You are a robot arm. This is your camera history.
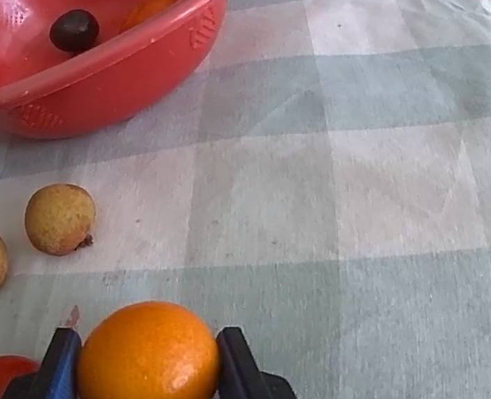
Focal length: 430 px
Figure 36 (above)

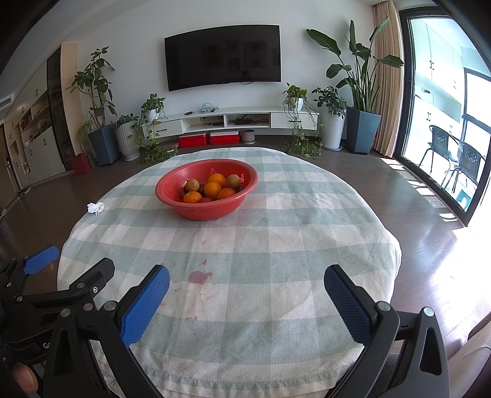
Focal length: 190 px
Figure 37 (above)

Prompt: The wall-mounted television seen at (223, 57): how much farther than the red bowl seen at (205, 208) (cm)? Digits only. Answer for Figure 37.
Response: 129.6

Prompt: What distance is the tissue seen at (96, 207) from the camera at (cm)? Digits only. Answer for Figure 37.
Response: 35.6

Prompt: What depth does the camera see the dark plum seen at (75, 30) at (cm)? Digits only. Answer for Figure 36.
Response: 23.0

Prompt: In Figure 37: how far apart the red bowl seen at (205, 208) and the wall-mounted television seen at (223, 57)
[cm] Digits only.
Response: 220.3

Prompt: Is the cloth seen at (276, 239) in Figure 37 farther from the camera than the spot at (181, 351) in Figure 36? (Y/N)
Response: Y

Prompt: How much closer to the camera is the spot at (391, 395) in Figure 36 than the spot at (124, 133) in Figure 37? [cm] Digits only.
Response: 168.6

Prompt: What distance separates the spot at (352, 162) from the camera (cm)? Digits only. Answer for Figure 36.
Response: 15.9

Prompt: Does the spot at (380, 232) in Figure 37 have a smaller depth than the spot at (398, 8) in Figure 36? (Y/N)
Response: N

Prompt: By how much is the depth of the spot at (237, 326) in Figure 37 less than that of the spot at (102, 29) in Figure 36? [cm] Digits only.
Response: 6.5

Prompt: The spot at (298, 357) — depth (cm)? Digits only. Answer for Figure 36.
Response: 12.3

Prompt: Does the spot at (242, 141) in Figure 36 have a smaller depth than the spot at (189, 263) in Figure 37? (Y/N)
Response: Y

